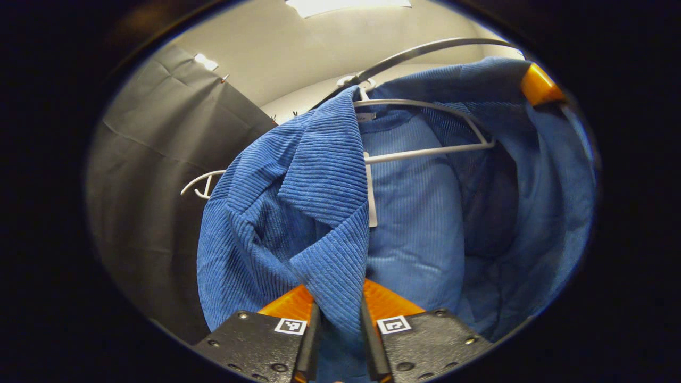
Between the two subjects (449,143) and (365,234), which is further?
(449,143)

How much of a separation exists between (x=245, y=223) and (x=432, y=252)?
0.506 feet

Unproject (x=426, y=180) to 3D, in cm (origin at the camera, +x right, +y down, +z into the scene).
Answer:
(8.1, -1.5, 14.4)

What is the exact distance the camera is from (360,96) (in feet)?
0.632

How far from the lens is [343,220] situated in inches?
4.22

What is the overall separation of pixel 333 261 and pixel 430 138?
178 millimetres

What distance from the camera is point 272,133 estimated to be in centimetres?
17.4

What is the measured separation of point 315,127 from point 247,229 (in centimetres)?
11.1

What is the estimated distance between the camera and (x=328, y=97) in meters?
0.249

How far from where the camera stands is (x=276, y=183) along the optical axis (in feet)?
0.517

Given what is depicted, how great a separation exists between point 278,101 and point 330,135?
2.539 m

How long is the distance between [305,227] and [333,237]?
5.4cm

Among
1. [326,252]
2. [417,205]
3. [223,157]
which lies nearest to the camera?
[326,252]

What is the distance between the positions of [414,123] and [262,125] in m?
1.053

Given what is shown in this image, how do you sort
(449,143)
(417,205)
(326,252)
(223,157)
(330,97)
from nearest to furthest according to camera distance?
(326,252)
(417,205)
(449,143)
(330,97)
(223,157)

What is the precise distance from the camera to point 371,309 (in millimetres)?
78

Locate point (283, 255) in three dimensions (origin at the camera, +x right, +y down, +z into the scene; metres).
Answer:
(-0.051, 0.064, 0.140)

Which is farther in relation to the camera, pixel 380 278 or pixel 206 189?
pixel 206 189

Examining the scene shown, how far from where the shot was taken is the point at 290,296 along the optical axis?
9.4cm

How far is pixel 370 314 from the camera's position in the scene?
73mm

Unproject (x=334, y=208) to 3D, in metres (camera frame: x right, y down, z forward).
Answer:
(-0.003, 0.010, 0.108)

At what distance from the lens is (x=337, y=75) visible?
183.8 cm
